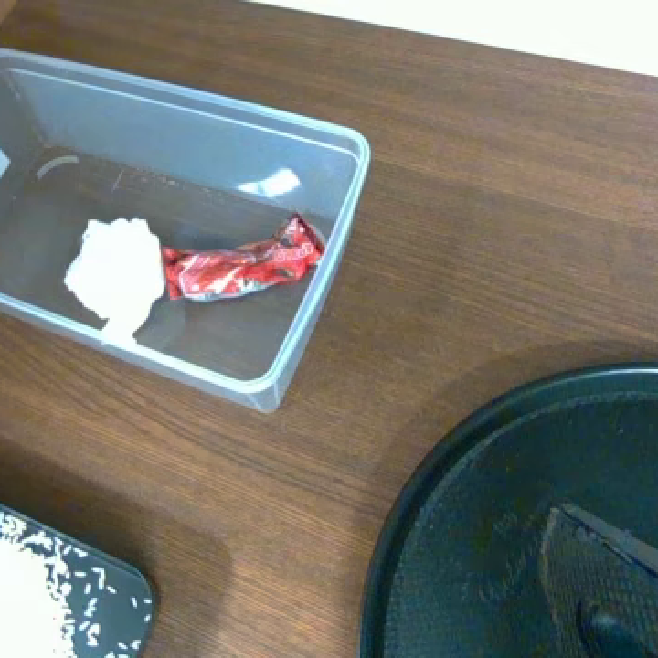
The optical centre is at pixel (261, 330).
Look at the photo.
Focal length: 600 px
The camera defines the axes x right, y down, z forward. What's the position of the red wrapper relative to it in inches?
(-1.0, -1.7, 17.0)
Give the position of the white tissue in the camera frame (x right, y down, z forward), in inches.
(-4.3, -1.5, 17.5)
